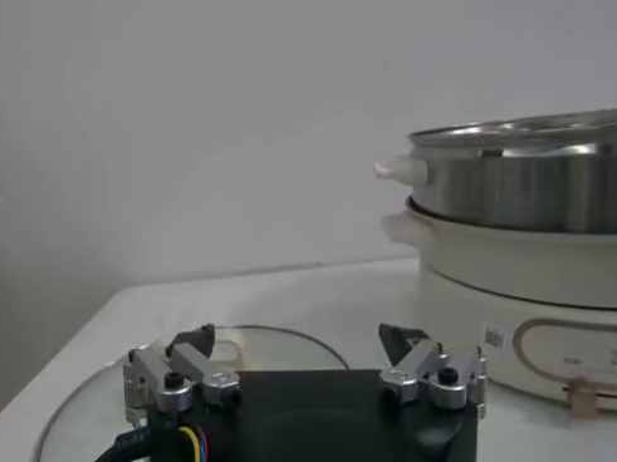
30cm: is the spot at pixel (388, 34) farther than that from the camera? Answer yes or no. Yes
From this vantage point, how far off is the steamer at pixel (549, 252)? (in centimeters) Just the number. 31.4
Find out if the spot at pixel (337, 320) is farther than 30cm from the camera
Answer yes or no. Yes
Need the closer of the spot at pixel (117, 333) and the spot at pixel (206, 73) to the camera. spot at pixel (117, 333)
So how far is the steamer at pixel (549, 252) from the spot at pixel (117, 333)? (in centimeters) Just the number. 50.1
